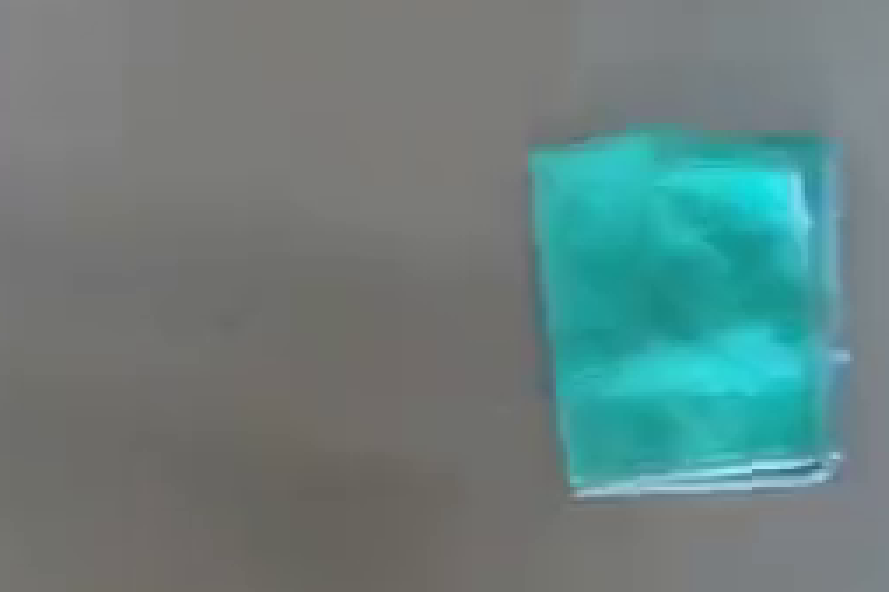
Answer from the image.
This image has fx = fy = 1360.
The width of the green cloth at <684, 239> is 12 cm.
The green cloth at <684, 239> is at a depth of 54 cm.
